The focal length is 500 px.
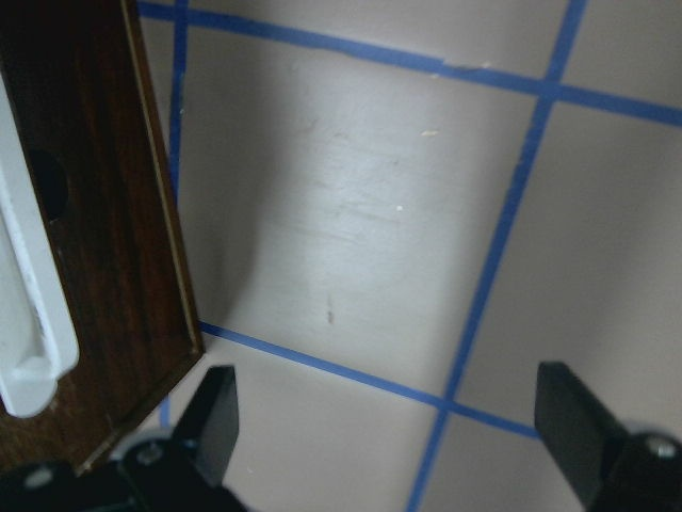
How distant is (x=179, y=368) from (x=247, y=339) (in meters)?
0.057

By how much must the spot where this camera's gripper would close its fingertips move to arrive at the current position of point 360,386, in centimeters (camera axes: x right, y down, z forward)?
(-0.3, 6.7, 23.8)

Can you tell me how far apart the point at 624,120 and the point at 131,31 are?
1.013ft

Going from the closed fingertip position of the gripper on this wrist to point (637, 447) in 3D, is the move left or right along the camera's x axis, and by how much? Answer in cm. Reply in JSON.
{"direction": "right", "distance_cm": 4.7}

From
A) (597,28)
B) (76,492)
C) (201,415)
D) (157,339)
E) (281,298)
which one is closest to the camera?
(76,492)

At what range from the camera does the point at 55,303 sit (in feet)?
0.749

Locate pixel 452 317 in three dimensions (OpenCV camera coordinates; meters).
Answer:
(0.073, 0.045, 0.356)

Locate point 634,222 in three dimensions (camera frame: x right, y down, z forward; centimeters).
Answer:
(17.3, -1.9, 30.3)

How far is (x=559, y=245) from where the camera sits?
1.047ft

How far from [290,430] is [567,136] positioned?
318 millimetres

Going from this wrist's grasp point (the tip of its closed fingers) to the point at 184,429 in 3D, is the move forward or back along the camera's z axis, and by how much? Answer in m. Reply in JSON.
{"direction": "back", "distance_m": 0.049}

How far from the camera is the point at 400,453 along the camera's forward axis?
412 mm

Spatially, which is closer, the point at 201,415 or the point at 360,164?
the point at 201,415

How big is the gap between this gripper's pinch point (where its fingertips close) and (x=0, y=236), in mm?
182

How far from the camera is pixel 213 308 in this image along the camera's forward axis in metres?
0.404

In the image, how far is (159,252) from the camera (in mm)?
355

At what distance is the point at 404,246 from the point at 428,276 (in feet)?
0.090

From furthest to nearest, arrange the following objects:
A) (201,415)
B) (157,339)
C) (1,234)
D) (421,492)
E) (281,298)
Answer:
(421,492)
(281,298)
(157,339)
(1,234)
(201,415)

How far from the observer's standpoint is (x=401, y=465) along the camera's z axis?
0.416 metres

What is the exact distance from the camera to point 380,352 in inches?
15.01

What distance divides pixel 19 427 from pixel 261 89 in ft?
0.779

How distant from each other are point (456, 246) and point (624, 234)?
102mm

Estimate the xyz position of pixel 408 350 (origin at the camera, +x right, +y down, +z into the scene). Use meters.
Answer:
(0.044, 0.072, 0.374)

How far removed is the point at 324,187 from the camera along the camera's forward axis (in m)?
0.344

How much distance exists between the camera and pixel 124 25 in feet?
1.037

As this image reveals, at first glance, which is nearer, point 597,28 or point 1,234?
point 1,234

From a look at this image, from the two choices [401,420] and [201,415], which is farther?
[401,420]
